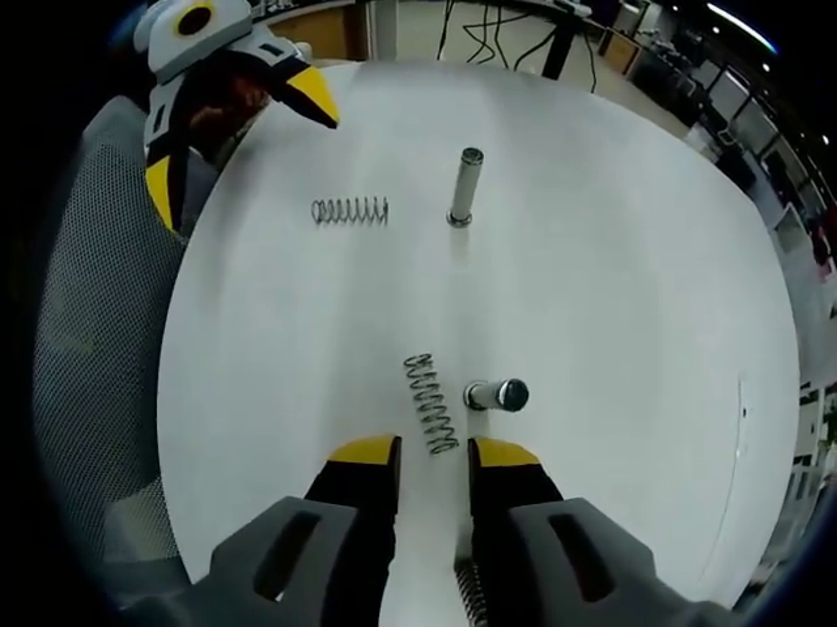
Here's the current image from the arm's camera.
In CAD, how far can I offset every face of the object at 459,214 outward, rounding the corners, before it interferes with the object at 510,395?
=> 100 mm
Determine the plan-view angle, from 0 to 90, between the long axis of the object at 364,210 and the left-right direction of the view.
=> 4 degrees
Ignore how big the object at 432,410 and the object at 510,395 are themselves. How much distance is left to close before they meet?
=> 10 mm
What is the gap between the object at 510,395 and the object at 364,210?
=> 115 mm
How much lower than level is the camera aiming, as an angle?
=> 72 degrees
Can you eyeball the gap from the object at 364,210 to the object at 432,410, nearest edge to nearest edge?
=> 90 mm
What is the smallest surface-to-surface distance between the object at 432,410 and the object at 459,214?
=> 86 mm
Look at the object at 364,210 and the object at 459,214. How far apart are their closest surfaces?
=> 40 mm
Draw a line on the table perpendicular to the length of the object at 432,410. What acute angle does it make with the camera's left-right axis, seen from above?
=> 17 degrees
